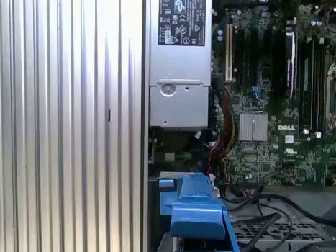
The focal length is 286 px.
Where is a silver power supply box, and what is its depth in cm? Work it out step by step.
Pixel: (181, 52)
Edge pixels: (150, 53), (210, 54)
Size in pixels = sqrt((210 - 150)^2 + (54 - 53)^2) = 60 px
Physical size ≈ 6.5 cm
Distance from the camera = focal length * physical size / size in pixels = 286 * 6.5 / 60 = 31.0 cm
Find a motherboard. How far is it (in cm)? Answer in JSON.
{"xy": [300, 103], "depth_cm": 44.4}
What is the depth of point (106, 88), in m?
0.48
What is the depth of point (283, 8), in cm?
43.3
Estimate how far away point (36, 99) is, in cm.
47.6
